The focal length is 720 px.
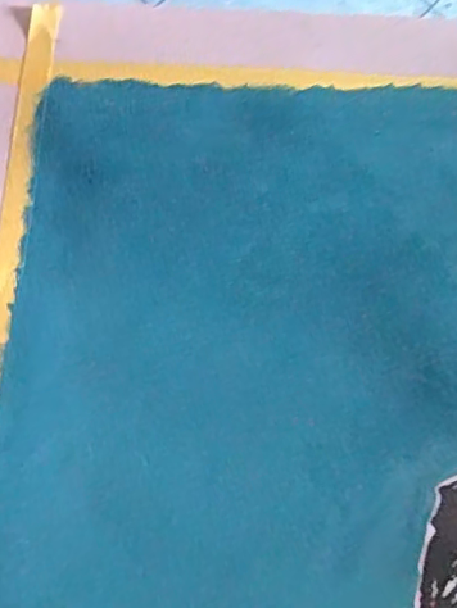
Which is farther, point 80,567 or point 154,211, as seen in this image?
point 154,211

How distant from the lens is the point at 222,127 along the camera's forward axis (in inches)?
19.66

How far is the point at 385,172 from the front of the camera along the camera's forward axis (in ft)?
1.61

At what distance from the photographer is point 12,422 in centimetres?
44.8

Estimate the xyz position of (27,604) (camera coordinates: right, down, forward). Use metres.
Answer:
(-0.115, 0.171, 0.431)

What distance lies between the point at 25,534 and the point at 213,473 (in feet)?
0.38

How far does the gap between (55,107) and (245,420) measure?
9.92 inches

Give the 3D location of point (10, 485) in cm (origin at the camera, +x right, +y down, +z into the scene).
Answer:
(-13.0, 10.7, 44.1)

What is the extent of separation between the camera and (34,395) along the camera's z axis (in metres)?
0.45

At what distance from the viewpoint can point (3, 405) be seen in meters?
0.45

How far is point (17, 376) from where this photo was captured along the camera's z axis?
454 millimetres

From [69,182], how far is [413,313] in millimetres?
249

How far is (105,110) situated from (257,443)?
250mm

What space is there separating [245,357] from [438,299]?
0.431 feet

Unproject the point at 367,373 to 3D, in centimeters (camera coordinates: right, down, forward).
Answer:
(8.9, 4.4, 46.4)

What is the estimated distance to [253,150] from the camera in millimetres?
496

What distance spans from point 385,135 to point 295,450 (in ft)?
0.73

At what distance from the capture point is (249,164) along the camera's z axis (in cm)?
49.4

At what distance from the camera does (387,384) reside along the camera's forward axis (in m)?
0.46

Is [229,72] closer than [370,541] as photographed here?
No

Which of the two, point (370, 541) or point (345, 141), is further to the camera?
point (345, 141)
